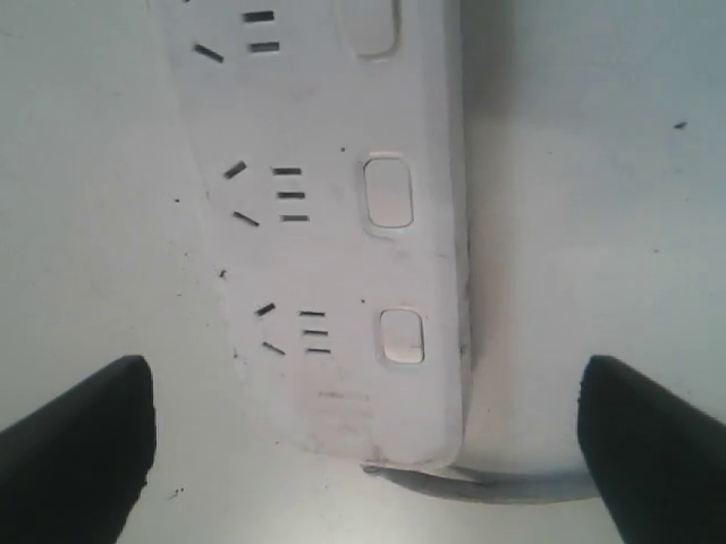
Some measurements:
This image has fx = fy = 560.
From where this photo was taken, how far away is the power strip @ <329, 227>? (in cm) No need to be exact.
14

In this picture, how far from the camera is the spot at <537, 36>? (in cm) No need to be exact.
14

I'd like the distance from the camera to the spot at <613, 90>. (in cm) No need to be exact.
14

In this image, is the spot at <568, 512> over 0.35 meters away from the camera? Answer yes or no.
no

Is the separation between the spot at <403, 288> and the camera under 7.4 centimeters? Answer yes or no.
no

